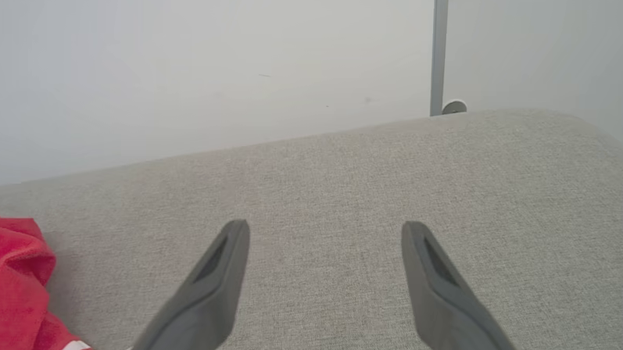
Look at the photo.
Query: Checking: how far is the surface at (x=612, y=251) from my camera right now?
Result: ~26.1 centimeters.
Query: Can you measure the surface at (x=361, y=40) to the surface at (x=612, y=251)?
Result: ~40.3 centimeters.
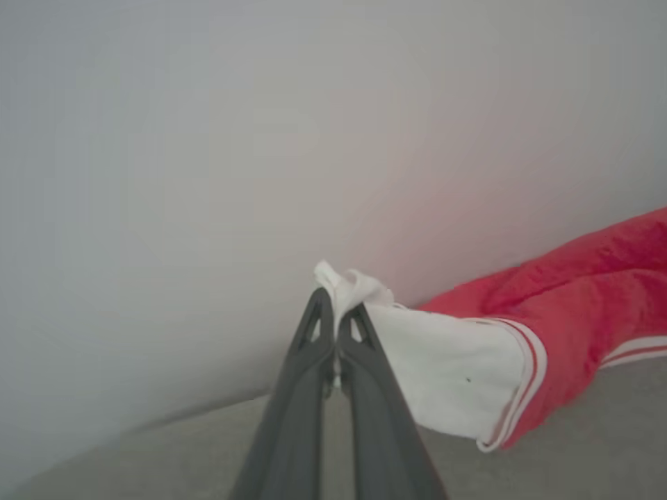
Query: Checking: how far is the surface at (x=361, y=132) from my camera right now?
Result: ~23.4 centimeters.
Query: Can you measure the surface at (x=301, y=118) to the surface at (x=456, y=104)?
Result: ~10.7 centimeters.
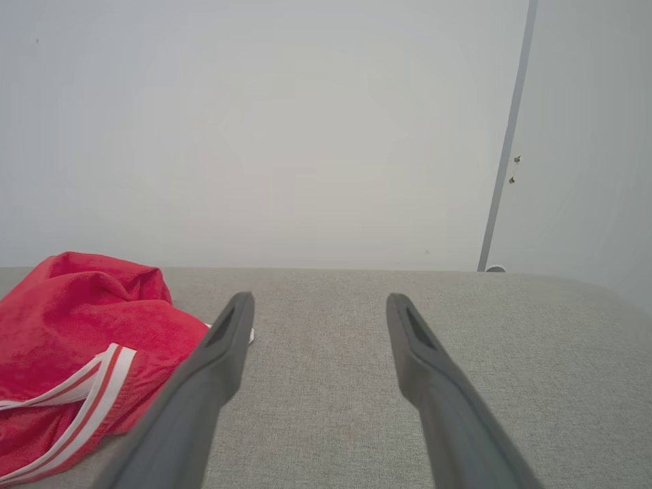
Query: Checking: how far is the surface at (x=264, y=390) from my camera right now?
Result: ~27.3 centimeters.
Query: Can you measure the surface at (x=356, y=17) to the surface at (x=340, y=117)?
Result: ~14.2 centimeters.
